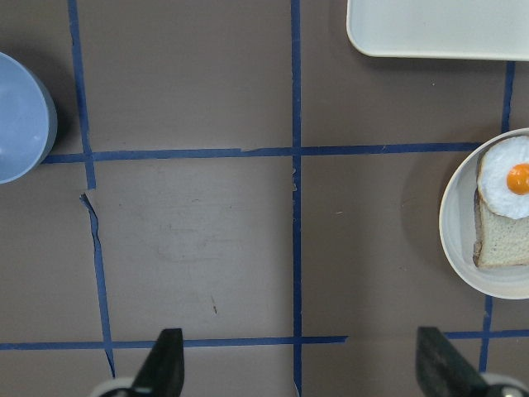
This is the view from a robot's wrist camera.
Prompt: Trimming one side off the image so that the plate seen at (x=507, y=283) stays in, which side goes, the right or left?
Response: Left.

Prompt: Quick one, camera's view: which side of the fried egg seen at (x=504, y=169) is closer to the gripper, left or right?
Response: Left.

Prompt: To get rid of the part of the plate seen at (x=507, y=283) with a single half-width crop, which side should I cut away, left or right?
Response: Right.

